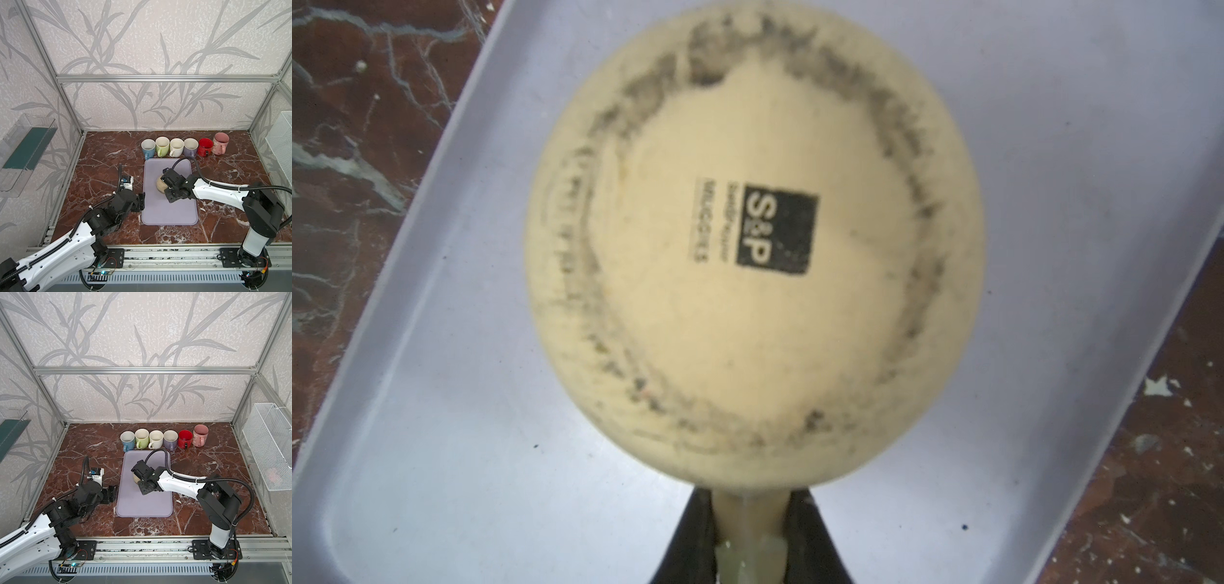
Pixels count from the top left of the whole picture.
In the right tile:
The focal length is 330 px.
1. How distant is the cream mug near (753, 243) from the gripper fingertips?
7.3cm.
